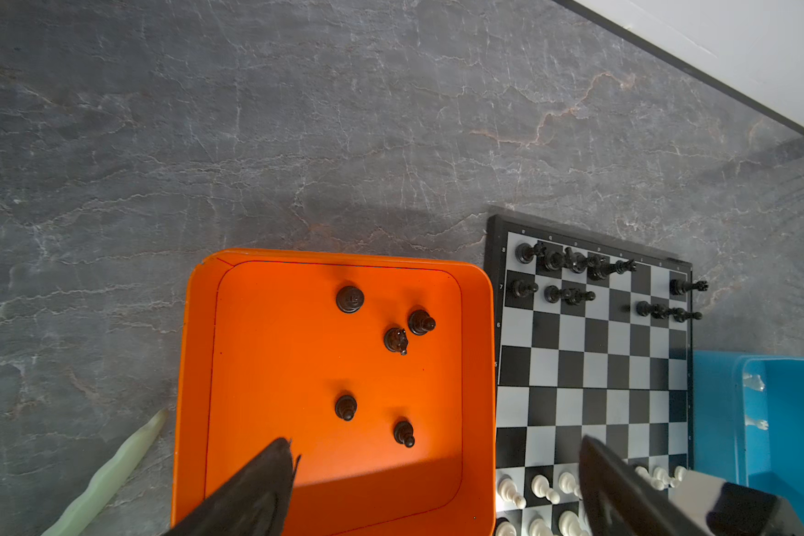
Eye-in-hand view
<question>If someone blew on the board at (591,364) from the side facing the middle of the photo, which way would it drift in the image, right or left?
A: right
B: left</question>
<answer>A</answer>
<question>Hooking the board at (591,364) and towing it rightward across the picture would take it which way, toward the centre or away from the centre?
A: away from the centre
B: toward the centre</question>
<answer>A</answer>
